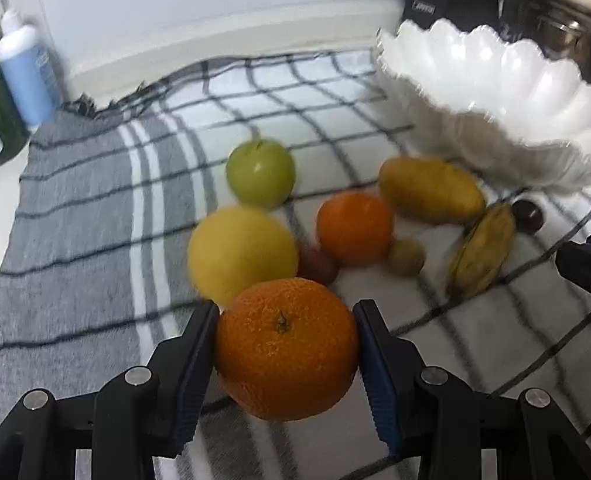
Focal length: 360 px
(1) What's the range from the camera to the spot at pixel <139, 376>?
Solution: About 7.3 cm.
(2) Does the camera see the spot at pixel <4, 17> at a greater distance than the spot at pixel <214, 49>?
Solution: No.
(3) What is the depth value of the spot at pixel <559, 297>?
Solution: About 19.2 cm.
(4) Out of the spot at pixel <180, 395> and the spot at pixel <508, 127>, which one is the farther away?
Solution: The spot at pixel <508, 127>.
